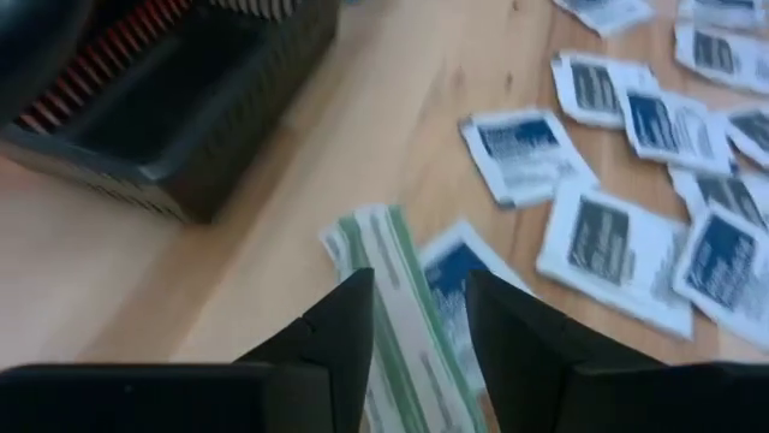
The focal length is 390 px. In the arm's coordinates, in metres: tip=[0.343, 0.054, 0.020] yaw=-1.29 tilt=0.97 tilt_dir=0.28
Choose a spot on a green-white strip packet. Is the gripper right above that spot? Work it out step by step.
Green-white strip packet: pixel (403, 289)
Where the gripper would land: (417, 324)
Gap right in the picture ≈ -0.005 m
Gap up in the picture ≈ 0.013 m
Picture right, in the arm's axes = (cos(yaw), sin(yaw)) = (cos(-1.29), sin(-1.29)) = (0.277, -0.961)
Picture up, in the arm's axes = (-sin(yaw), cos(yaw)) = (0.961, 0.277)
Move = gap right × picture right + gap up × picture up = -0.005 × (0.277, -0.961) + 0.013 × (0.961, 0.277) = (0.011, 0.008) m
Goal = tip + move = (0.343, 0.054) + (0.011, 0.008) = (0.354, 0.062) m
Length of the move = √(0.011² + 0.008²) = 0.014 m
Lined up (within 0.02 m)? 0.014 < 0.02, so yes
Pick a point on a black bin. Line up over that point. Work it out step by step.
Black bin: pixel (168, 108)
Where the gripper would land: (417, 324)
Gap right in the picture ≈ -0.113 m
Gap up in the picture ≈ 0.100 m
Picture right, in the arm's axes = (cos(yaw), sin(yaw)) = (cos(-1.29), sin(-1.29)) = (0.277, -0.961)
Picture up, in the arm's axes = (-sin(yaw), cos(yaw)) = (0.961, 0.277)
Move = gap right × picture right + gap up × picture up = -0.113 × (0.277, -0.961) + 0.100 × (0.961, 0.277) = (0.065, 0.136) m
Goal = tip + move = (0.343, 0.054) + (0.065, 0.136) = (0.408, 0.190) m
Length of the move = √(0.065² + 0.136²) = 0.151 m
Lined up before the move (within 0.02 m)? 0.151 ≥ 0.02, so no
